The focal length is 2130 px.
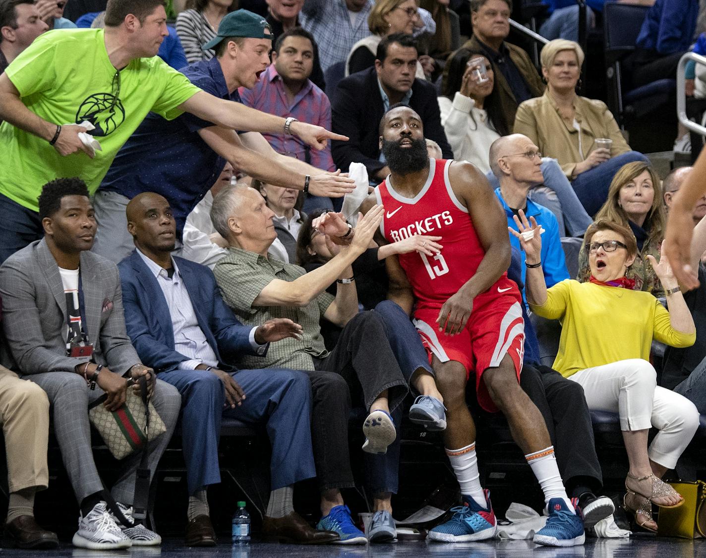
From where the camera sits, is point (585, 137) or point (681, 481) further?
point (585, 137)

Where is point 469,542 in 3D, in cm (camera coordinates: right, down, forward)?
(47, 105, 850)

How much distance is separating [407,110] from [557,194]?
356cm

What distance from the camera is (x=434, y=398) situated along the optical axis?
8555 millimetres

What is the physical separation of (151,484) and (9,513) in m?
0.79

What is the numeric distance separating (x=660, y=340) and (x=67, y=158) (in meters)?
3.00

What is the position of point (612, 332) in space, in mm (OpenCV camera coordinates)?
(1225, 252, 10062)

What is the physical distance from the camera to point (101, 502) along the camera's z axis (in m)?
7.94

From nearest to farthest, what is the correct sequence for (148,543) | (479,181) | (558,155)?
(148,543)
(479,181)
(558,155)

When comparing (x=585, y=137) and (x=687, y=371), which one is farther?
(x=585, y=137)

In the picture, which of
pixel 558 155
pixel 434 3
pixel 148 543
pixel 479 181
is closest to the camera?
pixel 148 543

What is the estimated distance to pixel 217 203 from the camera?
33.3 ft

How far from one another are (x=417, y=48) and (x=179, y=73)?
6557 mm

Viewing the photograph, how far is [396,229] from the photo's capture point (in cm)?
973

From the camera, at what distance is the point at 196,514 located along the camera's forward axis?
27.5ft

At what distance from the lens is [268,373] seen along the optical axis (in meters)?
8.97

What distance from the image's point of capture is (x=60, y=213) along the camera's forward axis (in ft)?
28.5

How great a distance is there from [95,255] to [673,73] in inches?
363

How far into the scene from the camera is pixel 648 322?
10.2 metres

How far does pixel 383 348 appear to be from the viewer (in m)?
8.88

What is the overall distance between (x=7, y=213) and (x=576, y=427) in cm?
263

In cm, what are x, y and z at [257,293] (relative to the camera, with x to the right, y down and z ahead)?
(-43, 6, 954)

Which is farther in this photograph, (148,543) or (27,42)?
(27,42)
